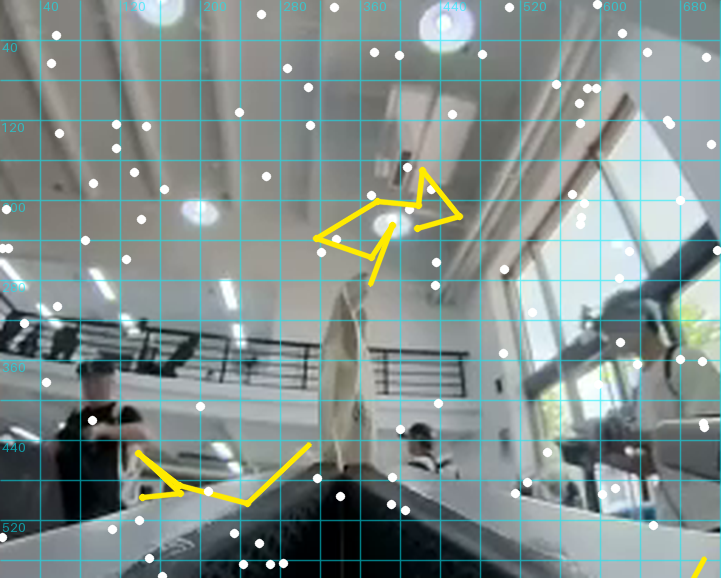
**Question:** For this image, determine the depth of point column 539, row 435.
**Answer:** It's 5.27 metres away.

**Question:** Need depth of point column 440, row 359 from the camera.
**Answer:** Somewhere near 7.07 metres.

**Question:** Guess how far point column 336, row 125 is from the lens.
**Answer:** Depth: 5.88 metres.

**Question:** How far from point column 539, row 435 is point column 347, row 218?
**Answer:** Approximately 4.60 metres.

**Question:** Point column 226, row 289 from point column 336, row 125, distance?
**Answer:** The distance is about 3.39 metres.

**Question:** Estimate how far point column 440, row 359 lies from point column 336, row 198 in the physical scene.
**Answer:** Somewhere around 3.22 metres.

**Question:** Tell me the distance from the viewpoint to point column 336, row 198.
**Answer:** It's 7.08 metres away.

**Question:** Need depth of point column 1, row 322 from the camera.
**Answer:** I'd estimate 6.25 metres.

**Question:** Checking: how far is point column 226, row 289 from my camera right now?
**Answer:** Looks like 7.21 metres.

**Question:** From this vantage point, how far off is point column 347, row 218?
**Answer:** 7.43 metres.

